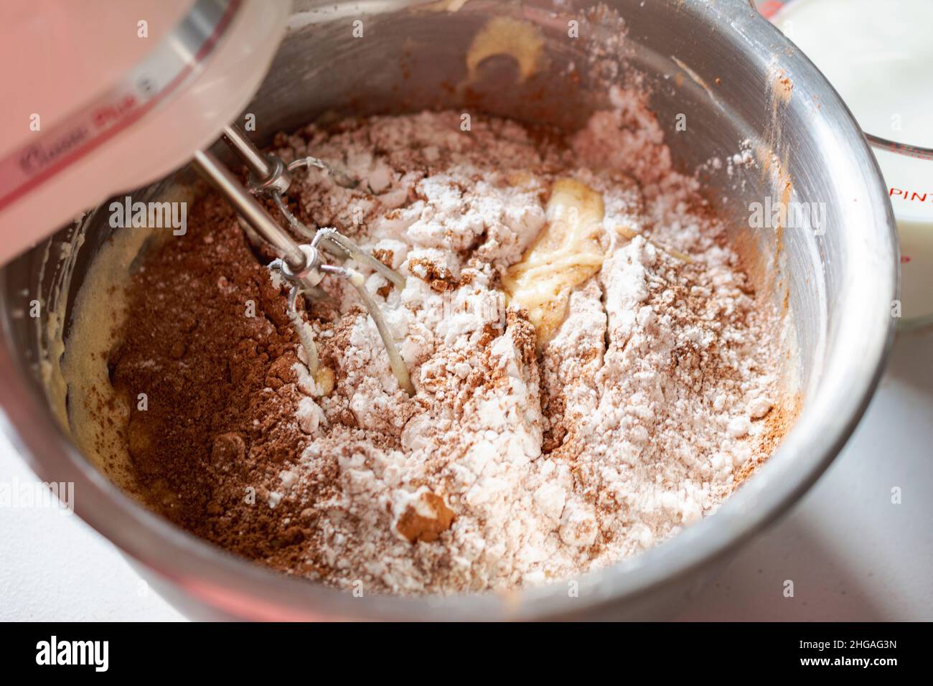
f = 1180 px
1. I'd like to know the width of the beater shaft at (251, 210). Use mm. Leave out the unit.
6
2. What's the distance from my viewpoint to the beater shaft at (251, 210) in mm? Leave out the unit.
320
